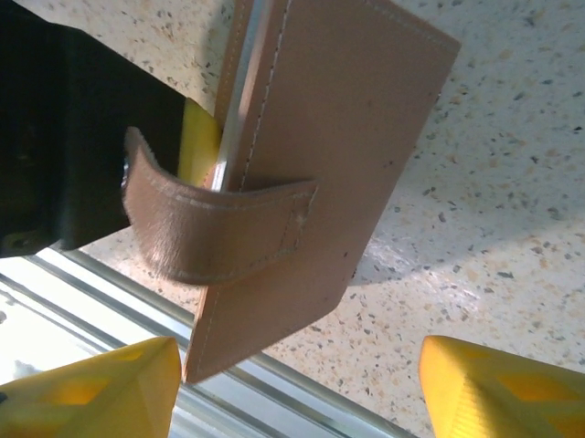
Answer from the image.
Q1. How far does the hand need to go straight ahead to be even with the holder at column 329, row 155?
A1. About 0.024 m

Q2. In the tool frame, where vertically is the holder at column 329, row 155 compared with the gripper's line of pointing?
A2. 0.046 m up

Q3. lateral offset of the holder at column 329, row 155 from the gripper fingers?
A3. 0.008 m right

